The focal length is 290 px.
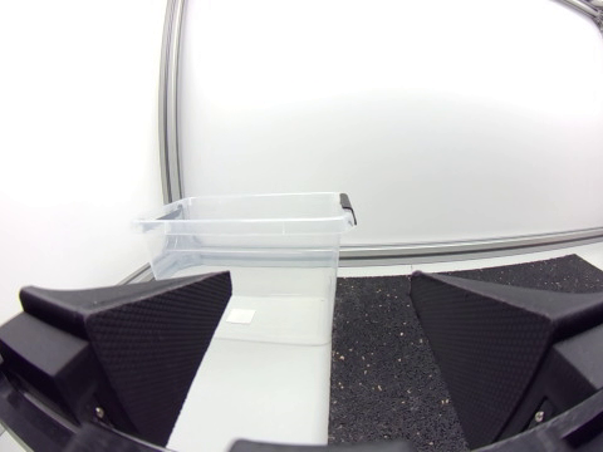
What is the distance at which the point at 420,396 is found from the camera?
0.755 feet

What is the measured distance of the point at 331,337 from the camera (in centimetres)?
35.9

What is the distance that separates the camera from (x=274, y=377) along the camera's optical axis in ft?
0.968

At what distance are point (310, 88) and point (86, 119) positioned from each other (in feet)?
1.480

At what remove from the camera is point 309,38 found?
1.727 ft

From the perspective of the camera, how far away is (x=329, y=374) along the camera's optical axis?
280 millimetres

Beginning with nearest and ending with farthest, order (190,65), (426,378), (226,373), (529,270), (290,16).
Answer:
(426,378), (226,373), (529,270), (290,16), (190,65)

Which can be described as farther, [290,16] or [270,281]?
[290,16]

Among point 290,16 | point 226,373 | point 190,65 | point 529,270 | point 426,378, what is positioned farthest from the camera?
point 190,65

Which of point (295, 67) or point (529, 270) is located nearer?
point (529, 270)

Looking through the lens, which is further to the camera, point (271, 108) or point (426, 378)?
point (271, 108)

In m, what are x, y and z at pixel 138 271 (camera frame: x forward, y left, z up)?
(0.501, 0.326, -0.096)

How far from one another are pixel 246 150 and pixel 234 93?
5.29 inches

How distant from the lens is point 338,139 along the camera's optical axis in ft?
1.910

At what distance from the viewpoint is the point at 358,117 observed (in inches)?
22.20

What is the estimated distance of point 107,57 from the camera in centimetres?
35.7

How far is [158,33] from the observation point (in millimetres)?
495

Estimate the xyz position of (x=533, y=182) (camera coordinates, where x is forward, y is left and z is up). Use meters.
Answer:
(0.544, -0.589, 0.099)

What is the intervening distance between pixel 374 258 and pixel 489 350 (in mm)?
547

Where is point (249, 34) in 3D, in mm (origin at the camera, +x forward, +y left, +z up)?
(536, 127, 432)

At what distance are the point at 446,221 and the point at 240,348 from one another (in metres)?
0.515

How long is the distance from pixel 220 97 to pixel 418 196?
1.650 ft

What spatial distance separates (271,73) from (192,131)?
228mm
